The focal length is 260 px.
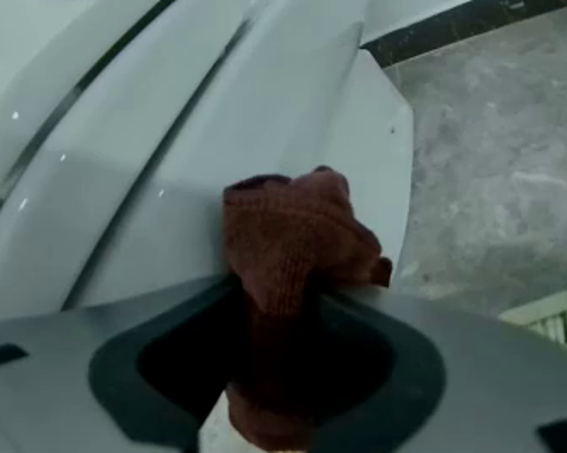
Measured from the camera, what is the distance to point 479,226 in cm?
35.0

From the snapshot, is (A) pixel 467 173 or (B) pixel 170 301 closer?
(B) pixel 170 301

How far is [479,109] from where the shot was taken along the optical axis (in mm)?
397

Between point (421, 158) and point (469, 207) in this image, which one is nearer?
point (469, 207)

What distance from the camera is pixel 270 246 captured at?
0.094m

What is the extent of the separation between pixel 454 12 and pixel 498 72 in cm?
18.7

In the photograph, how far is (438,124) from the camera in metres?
0.447

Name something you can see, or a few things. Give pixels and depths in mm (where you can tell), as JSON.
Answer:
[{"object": "crumpled dark red knitted cloth", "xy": [294, 236], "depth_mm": 93}, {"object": "white ceramic toilet", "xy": [224, 73]}]

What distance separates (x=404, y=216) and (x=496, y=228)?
14.5 centimetres

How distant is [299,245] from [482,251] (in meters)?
0.376

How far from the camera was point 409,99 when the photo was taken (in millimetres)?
514

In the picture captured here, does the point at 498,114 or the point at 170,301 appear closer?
the point at 170,301

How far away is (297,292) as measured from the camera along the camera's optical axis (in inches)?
3.63

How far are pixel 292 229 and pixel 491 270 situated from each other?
372mm

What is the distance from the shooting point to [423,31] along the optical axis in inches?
18.54

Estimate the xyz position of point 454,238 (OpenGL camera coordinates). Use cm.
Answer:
(26.1, -3.0, -37.0)

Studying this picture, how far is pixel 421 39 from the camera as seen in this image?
493 mm

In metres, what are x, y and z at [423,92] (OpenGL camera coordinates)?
(0.332, 0.288, -0.496)
